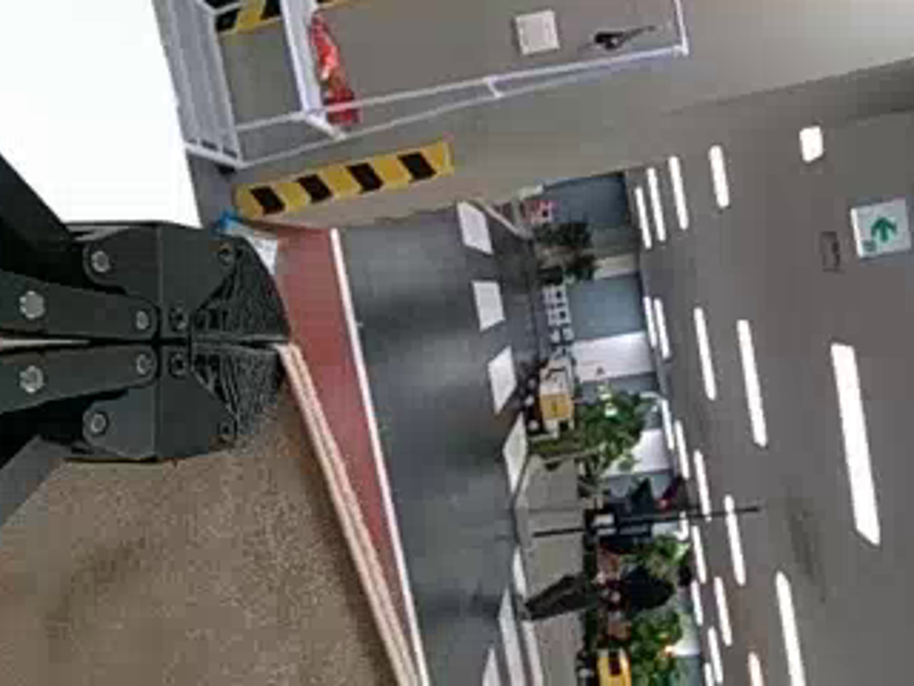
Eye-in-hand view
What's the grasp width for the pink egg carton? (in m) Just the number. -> no pink egg carton in view
